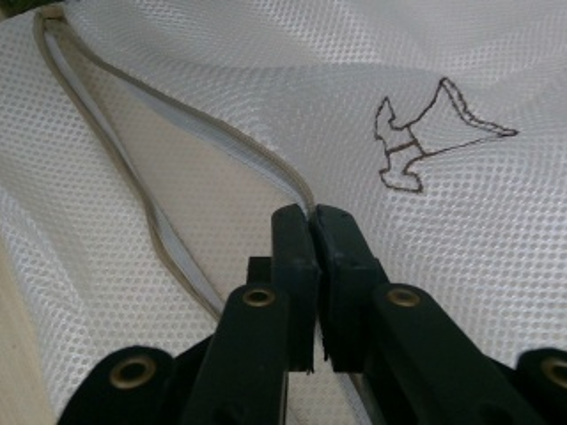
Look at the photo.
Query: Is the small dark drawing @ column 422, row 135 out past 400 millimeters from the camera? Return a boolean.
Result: false
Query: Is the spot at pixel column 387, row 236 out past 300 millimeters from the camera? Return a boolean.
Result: false
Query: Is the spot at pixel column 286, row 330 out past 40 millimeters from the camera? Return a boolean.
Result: true
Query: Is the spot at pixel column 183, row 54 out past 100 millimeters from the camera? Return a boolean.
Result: true
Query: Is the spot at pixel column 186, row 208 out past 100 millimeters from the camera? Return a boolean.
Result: true
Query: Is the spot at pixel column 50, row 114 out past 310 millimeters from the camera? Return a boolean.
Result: false
